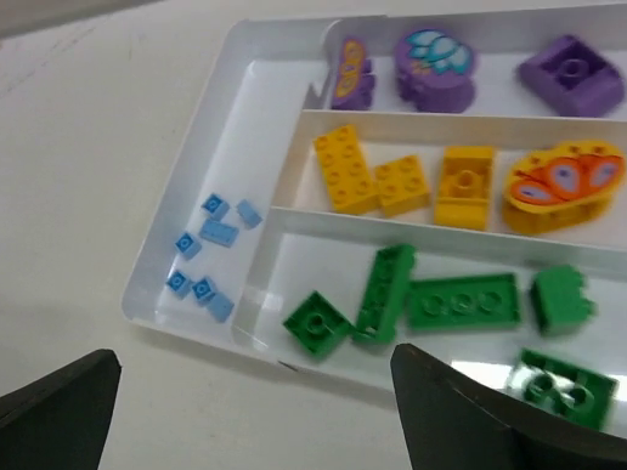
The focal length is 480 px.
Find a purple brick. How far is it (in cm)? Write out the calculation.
Location: (569, 75)
Edge pixels: (542, 51), (609, 110)
Span in pixels = sqrt((609 - 542)^2 + (110 - 51)^2) = 89 px
Physical span: about 5.7 cm
Depth = focal length * physical span / span in pixels = 480 * 5.7 / 89 = 30.7 cm
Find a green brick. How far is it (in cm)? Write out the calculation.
Location: (385, 292)
Edge pixels: (371, 343), (398, 246)
Span in pixels = sqrt((398 - 371)^2 + (343 - 246)^2) = 101 px
Physical span: about 6.5 cm
Depth = focal length * physical span / span in pixels = 480 * 6.5 / 101 = 30.9 cm
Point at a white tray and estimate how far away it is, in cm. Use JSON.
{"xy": [259, 118], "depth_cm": 40.8}
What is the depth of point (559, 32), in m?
0.314
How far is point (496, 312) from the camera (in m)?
0.283
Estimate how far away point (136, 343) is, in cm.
38.5
